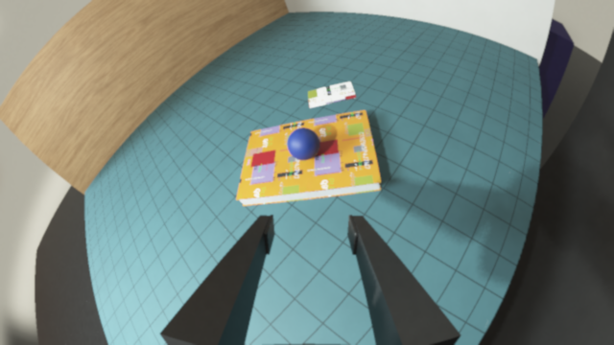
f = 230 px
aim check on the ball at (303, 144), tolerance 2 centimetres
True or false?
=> false
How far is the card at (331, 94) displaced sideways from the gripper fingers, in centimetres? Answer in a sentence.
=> The TCP must translate sideways to align with the card at (331, 94), by 3.7 centimetres right.
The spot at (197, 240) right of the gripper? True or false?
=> false
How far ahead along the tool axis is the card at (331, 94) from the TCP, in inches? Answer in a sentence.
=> Measured along the approach axis, the fingertips are short of the card at (331, 94) by 11.4 inches.
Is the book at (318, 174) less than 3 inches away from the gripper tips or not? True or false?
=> false
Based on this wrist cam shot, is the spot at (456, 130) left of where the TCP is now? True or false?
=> false
